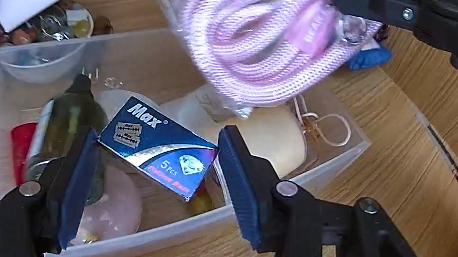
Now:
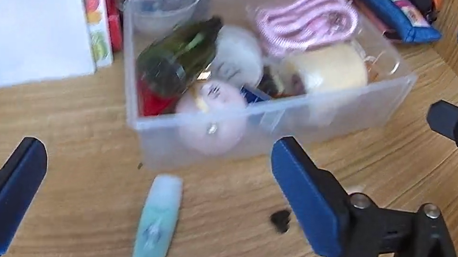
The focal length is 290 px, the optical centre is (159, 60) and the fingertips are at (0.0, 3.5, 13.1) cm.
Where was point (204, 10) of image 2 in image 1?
[95, 53]
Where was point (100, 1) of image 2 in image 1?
out of view
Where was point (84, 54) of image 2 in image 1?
out of view
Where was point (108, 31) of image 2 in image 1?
out of view
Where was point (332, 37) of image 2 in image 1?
[267, 97]
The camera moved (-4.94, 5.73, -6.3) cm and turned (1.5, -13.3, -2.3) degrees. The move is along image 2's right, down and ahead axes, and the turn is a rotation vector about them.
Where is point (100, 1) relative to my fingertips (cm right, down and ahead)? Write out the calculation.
In image 1: out of view, so can't triangulate
Depth ≈ 28.0 cm
Right of the camera ≈ -5.9 cm
Down from the camera ≈ -5.9 cm
From the fingertips = (right, down, depth) − fingertips = (-5.9, -5.9, 28.0) − (0.0, 3.5, 13.1) = (-5.9, -9.4, 14.9) cm
Between the fingers? no
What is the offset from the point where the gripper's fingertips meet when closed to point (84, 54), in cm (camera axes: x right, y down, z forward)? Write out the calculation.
In image 1: out of view, so can't triangulate
Depth ≈ 30.3 cm
Right of the camera ≈ -8.0 cm
Down from the camera ≈ -0.6 cm
From the fingertips = (right, down, depth) − fingertips = (-8.0, -0.6, 30.3) − (0.0, 3.5, 13.1) = (-8.0, -4.1, 17.2) cm
Between the fingers? no
